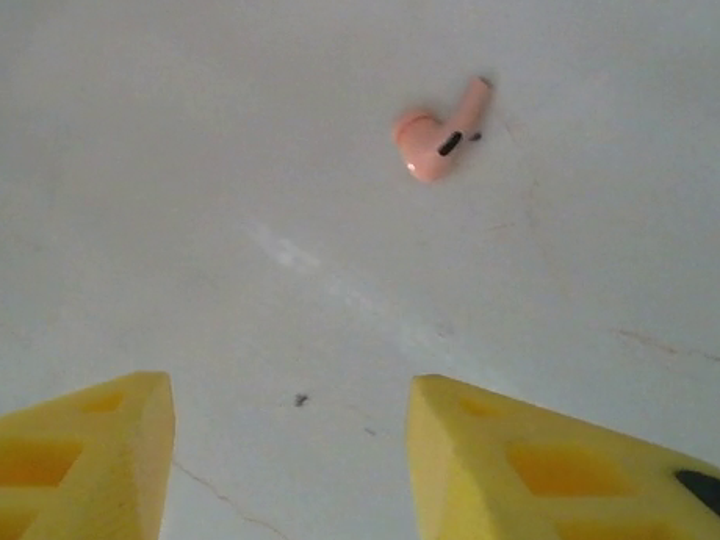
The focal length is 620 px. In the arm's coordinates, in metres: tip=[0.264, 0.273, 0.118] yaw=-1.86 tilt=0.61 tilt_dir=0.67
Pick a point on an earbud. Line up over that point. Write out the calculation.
Earbud: pixel (429, 143)
Where the gripper would land: (463, 254)
Error right in the image ≈ -0.010 m
Error up in the image ≈ 0.034 m
Image right, in the arm's axes = (cos(yaw), sin(yaw)) = (cos(-1.86), sin(-1.86)) = (-0.285, -0.958)
Image up, in the arm's axes = (-sin(yaw), cos(yaw)) = (0.958, -0.285)
Move = error right × image right + error up × image up = -0.010 × (-0.285, -0.958) + 0.034 × (0.958, -0.285) = (0.035, 0.000) m
New position = tip + move = (0.264, 0.273) + (0.035, 0.000) = (0.299, 0.273) m
Length of the move = √(0.035² + 0.000²) = 0.035 m
Lined up before moving (within 0.02 m)? 0.035 ≥ 0.02, so no
